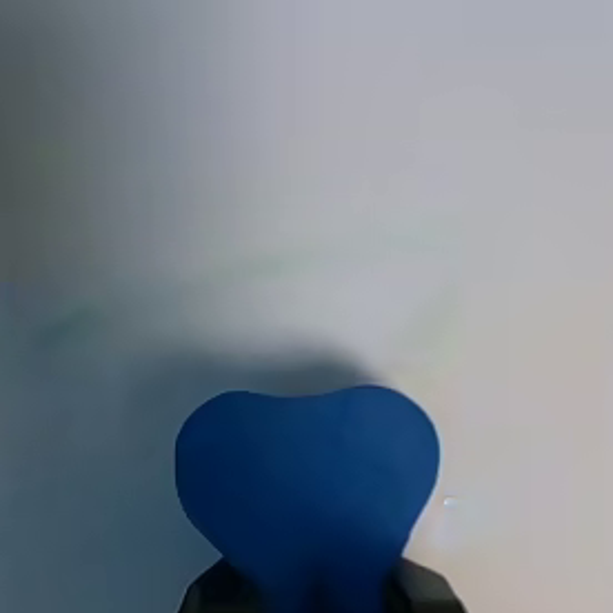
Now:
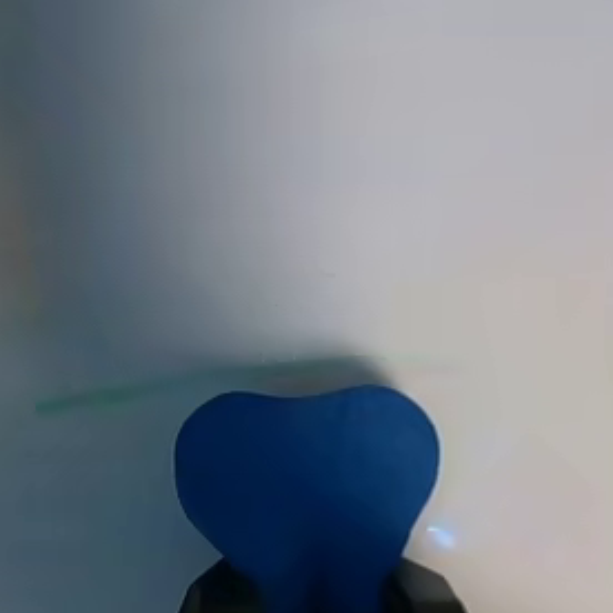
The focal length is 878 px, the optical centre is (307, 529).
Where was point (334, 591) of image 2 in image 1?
moved
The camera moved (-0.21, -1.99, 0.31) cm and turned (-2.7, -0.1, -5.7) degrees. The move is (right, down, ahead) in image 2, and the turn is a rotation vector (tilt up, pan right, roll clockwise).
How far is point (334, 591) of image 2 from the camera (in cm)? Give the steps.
Same point in image 1: it moved, so can't triangulate
Depth by eye ≈ 12.0 cm
